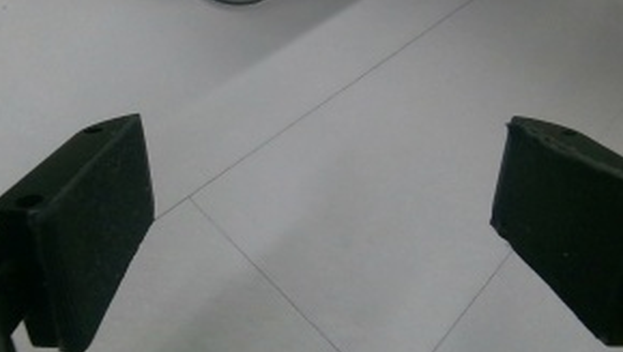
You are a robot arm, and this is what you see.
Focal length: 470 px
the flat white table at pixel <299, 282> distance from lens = 15.1 cm.
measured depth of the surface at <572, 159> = 8.3 cm.
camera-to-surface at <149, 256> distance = 14.8 cm.
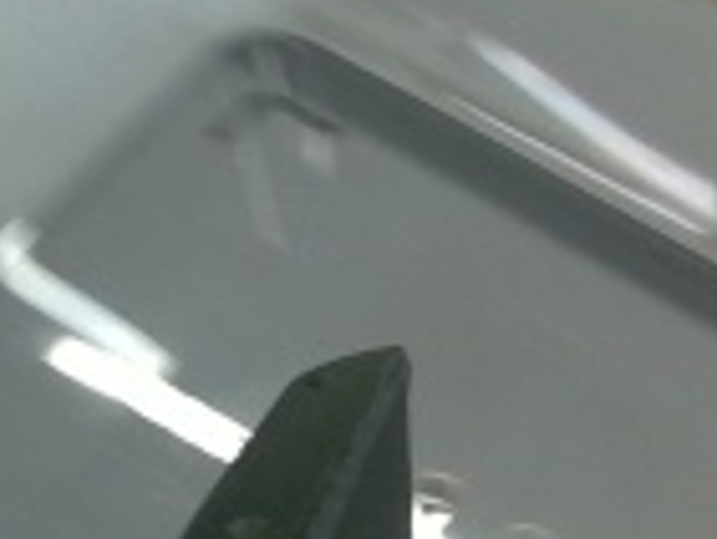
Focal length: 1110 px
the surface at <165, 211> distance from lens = 26.7 cm.
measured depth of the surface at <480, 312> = 24.6 cm.
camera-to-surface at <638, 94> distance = 27.1 cm.
